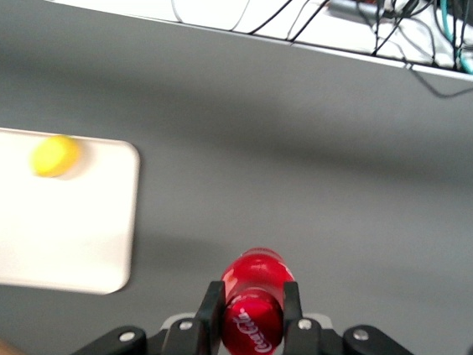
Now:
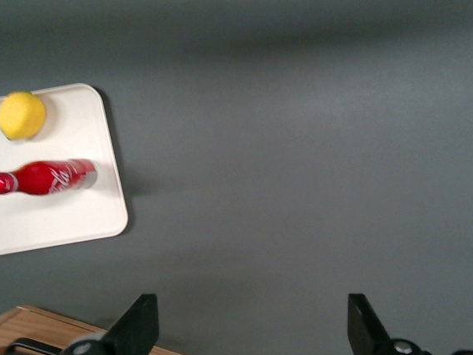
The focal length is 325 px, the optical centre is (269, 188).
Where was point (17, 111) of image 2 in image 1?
[55, 152]
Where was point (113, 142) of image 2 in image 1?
[136, 202]
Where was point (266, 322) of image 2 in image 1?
out of view
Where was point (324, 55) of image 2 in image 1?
[357, 180]
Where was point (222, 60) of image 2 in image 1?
[263, 157]
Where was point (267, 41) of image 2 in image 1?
[308, 152]
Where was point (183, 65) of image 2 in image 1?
[225, 151]
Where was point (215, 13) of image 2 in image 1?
[269, 114]
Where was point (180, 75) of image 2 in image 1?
[219, 159]
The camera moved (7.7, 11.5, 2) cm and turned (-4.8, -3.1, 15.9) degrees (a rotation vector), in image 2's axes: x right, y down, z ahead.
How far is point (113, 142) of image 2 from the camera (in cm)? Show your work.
In image 1: (136, 202)
Lens distortion: small
Corrected for the turn = (136, 202) rotated by (4.8, 3.1, -15.9) degrees = (161, 208)
Disparity in y = 208 - 142 = 66 px
Pixels from centre = 208 - 188 = 20 px
Depth = (focal length * move down - pixels from centre * move ahead) / disparity = (325 * 11.5 - 20 * 2) / 66 = (3737.5 - 40) / 66 = 3697.5 / 66 = 56.0 cm
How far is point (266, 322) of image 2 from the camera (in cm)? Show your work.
In image 1: out of view, so can't triangulate
Depth by eye ~ 59.4 cm
